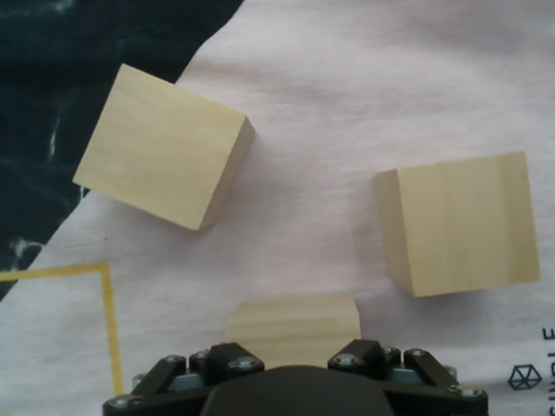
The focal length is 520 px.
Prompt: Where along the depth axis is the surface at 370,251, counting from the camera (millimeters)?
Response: 295 millimeters.

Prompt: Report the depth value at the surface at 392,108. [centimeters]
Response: 29 centimeters.

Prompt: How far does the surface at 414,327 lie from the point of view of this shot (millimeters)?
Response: 294 millimeters.

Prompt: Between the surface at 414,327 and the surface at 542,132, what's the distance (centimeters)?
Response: 13 centimeters.

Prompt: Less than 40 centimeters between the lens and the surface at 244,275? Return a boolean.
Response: True

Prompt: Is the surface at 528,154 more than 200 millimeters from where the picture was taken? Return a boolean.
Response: True

